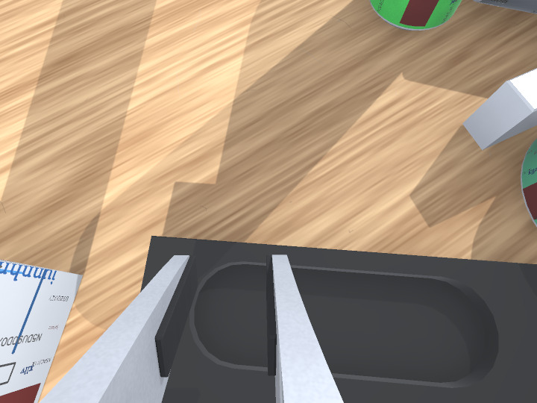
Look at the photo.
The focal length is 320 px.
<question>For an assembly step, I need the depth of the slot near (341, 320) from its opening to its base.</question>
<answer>0.9 centimetres</answer>
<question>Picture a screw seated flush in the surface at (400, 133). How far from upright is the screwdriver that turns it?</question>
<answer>0 degrees</answer>
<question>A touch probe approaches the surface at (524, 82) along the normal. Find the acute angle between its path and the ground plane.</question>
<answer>90 degrees</answer>
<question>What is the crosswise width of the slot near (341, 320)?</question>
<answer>4.1 centimetres</answer>
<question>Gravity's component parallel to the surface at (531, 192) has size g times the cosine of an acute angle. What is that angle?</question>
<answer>0 degrees</answer>
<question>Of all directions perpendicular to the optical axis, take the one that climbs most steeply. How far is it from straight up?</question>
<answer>72 degrees</answer>
